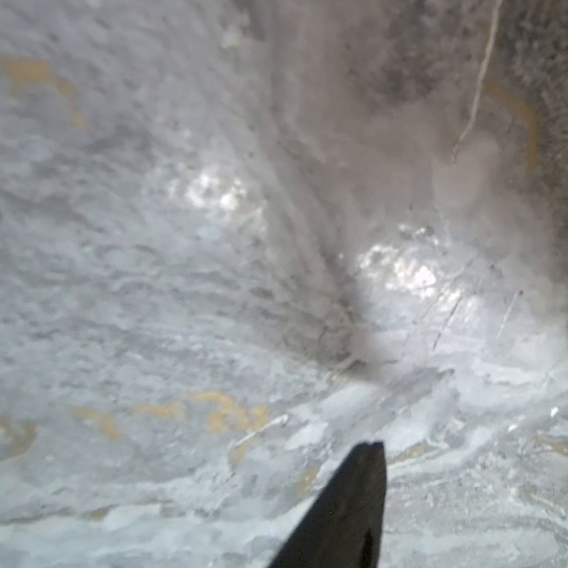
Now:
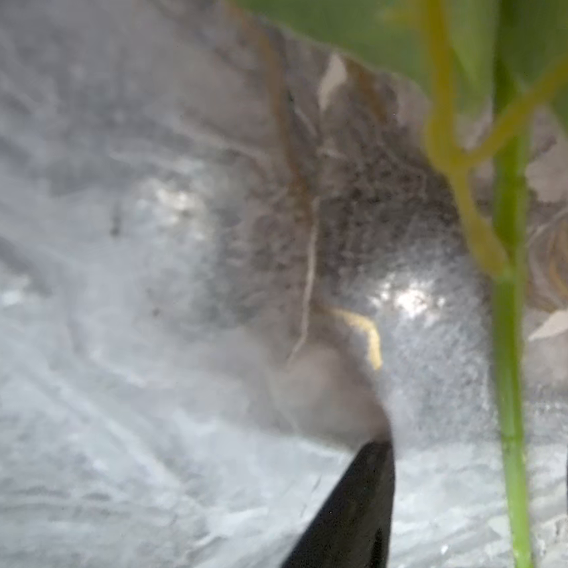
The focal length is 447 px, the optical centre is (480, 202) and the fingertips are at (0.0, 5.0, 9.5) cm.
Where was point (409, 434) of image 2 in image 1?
[545, 259]
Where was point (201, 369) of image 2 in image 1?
[377, 149]
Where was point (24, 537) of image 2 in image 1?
[193, 331]
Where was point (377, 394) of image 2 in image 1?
[525, 204]
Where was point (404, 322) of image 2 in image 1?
[562, 117]
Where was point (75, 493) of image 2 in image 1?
[245, 285]
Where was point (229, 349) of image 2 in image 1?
[405, 127]
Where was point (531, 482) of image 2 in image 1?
out of view
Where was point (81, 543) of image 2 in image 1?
[239, 347]
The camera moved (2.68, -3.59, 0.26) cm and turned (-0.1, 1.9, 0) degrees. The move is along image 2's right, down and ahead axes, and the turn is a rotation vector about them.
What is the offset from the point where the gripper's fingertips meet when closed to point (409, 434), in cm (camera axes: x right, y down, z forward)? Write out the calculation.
Match in image 1: (545, 259)
Lens distortion: small
Corrected for the turn = (545, 259) rotated by (0.1, -1.9, 0) degrees = (530, 258)
Disparity in y = 258 − 434 = -176 px
Pixels from centre = 258 − 202 = 56 px
Depth = (focal length × move down − pixels from centre × move ahead) / disparity = (447 × (-3.59) − 56 × 0.26) / (-176) = (-1604.73 − 14.56) / (-176) = -1619.29 / (-176) = 9.2 cm
Right of the camera ≈ -1.5 cm
Down from the camera ≈ 4.4 cm
Offset = (right, down, depth) − fingertips = (-1.5, 4.4, 9.2) − (0.0, 5.0, 9.5) = (-1.5, -0.6, -0.3) cm
Between the fingers? yes
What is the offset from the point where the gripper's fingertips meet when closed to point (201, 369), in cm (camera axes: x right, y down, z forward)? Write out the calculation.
Match in image 1: (377, 149)
Lens distortion: small
Corrected for the turn = (377, 149) rotated by (0.1, -1.9, 0) degrees = (361, 148)
Disparity in y = 148 − 369 = -221 px
Pixels from centre = 148 − 202 = -54 px
Depth = (focal length × move down − pixels from centre × move ahead) / disparity = (447 × (-3.59) − (-54) × 0.26) / (-221) = (-1604.73 − (-14.04)) / (-221) = -1590.69 / (-221) = 7.2 cm
Right of the camera ≈ -4.5 cm
Down from the camera ≈ 2.5 cm
Offset = (right, down, depth) − fingertips = (-4.5, 2.5, 7.2) − (0.0, 5.0, 9.5) = (-4.5, -2.5, -2.3) cm
Between the fingers? no
